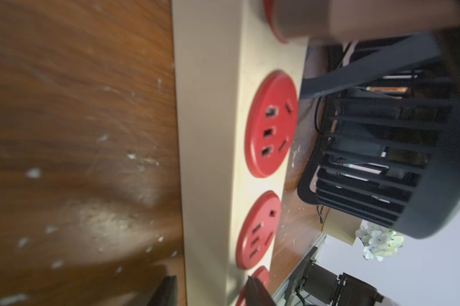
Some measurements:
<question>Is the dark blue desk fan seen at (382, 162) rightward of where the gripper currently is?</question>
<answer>Yes.</answer>
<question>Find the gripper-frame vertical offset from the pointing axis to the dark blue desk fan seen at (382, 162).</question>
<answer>Up by 4.0 centimetres.</answer>
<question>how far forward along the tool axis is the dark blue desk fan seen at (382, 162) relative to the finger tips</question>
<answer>Around 4.0 centimetres.</answer>
